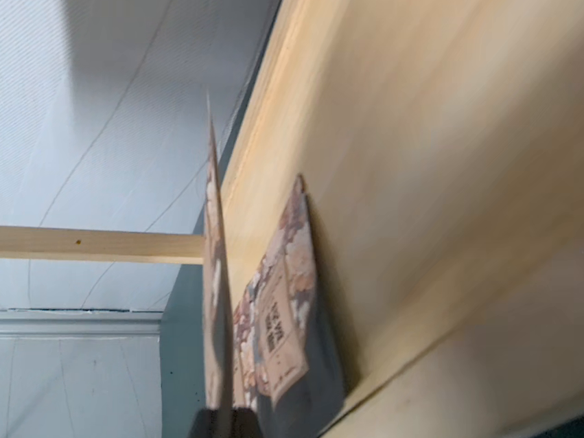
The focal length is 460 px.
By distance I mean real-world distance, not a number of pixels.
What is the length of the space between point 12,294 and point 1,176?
0.949 feet

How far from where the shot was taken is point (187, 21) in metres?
0.32

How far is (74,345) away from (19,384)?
0.305 feet

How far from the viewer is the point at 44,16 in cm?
29.0

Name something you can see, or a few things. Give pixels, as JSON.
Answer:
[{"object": "tan pouch", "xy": [215, 267]}, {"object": "shelf", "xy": [504, 133]}]

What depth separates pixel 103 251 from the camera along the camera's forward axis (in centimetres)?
30.5

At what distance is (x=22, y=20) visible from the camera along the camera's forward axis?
0.29 m

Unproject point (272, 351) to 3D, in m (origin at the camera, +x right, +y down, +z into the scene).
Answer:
(-0.010, 0.053, 0.208)

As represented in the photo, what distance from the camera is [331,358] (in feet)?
0.52

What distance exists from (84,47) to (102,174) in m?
0.15

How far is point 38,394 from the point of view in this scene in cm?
66.8

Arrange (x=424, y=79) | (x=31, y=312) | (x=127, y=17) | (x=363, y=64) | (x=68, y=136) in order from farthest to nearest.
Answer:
(x=31, y=312), (x=68, y=136), (x=127, y=17), (x=363, y=64), (x=424, y=79)

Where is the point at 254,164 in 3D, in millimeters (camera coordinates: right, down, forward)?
(-23, -30, 262)

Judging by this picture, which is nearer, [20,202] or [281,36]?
[281,36]

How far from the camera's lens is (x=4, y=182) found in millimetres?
425

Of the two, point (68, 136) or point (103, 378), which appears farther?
point (103, 378)

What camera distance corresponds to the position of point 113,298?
2.271 feet

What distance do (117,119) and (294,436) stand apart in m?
0.30
